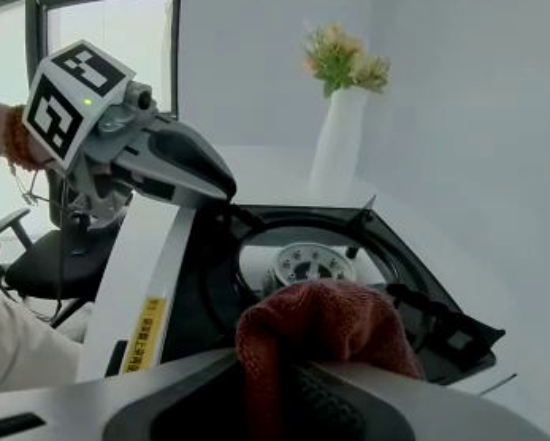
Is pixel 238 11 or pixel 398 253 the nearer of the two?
pixel 398 253

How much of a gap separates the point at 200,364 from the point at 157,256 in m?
0.250

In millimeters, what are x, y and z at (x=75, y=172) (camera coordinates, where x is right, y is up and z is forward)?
(-170, 43, 166)

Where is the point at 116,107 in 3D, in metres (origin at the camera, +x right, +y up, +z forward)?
(-0.137, 0.100, 0.174)

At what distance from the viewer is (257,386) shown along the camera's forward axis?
8.5 cm

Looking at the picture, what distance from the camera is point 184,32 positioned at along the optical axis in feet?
3.165

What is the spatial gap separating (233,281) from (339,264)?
91mm

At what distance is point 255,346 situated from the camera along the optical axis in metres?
0.093

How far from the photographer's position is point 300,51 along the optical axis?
114.6 cm

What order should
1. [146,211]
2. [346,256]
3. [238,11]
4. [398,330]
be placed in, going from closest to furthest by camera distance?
[398,330] < [346,256] < [146,211] < [238,11]

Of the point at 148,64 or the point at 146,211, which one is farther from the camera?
the point at 148,64

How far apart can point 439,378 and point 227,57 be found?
1.373 meters

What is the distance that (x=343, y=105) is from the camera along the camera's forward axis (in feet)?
1.404

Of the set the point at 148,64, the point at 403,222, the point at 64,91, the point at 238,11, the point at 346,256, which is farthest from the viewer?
the point at 148,64

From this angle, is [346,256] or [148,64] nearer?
[346,256]

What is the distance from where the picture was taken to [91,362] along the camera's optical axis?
0.160 metres

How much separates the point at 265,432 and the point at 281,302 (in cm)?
5.8

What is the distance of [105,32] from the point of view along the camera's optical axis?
1008 mm

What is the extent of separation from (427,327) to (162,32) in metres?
1.760

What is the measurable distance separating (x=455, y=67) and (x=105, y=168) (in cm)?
118.9

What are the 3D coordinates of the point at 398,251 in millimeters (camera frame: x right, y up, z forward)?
(121, -30, 219)

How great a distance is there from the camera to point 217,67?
1085mm

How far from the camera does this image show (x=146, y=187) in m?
0.194
